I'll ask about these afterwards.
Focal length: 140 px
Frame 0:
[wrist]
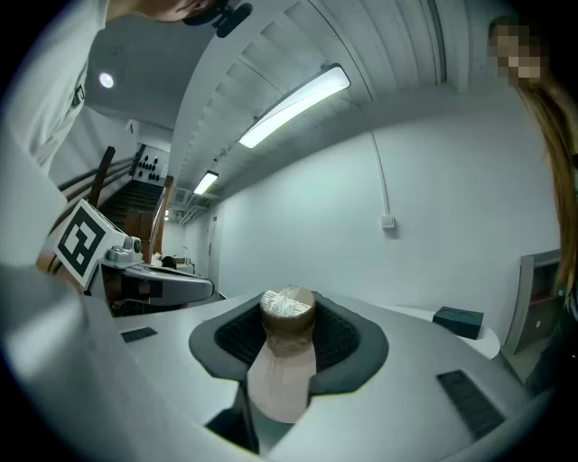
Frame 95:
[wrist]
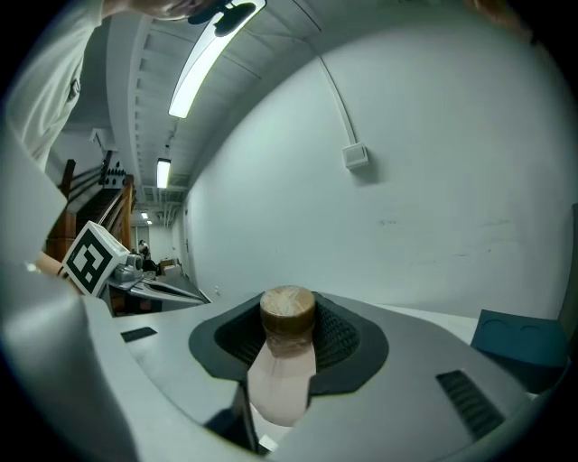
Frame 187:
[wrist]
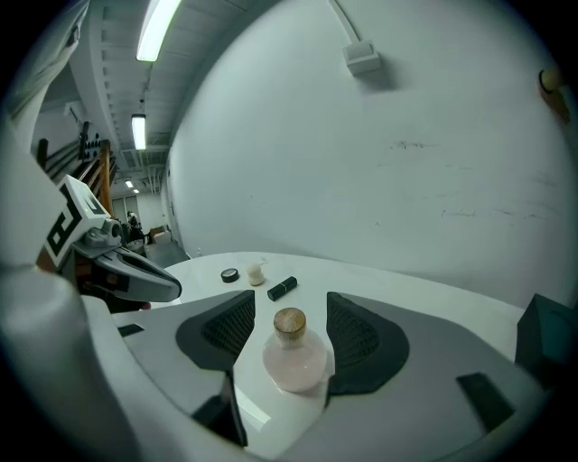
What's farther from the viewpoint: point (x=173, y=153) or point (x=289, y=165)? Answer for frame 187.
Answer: Point (x=173, y=153)
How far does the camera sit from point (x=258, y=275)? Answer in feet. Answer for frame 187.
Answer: 1.1 feet
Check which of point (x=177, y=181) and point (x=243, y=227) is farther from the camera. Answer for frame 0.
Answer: Point (x=177, y=181)
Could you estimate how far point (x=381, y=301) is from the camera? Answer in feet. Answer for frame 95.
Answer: 1.4 feet
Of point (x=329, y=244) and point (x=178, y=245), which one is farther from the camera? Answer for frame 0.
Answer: Point (x=178, y=245)
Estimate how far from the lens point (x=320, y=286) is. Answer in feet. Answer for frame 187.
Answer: 1.0 feet
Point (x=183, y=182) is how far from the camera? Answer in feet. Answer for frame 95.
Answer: 10.1 feet
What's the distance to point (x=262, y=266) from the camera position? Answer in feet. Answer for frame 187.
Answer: 1.4 feet
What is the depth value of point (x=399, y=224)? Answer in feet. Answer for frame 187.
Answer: 0.9 feet
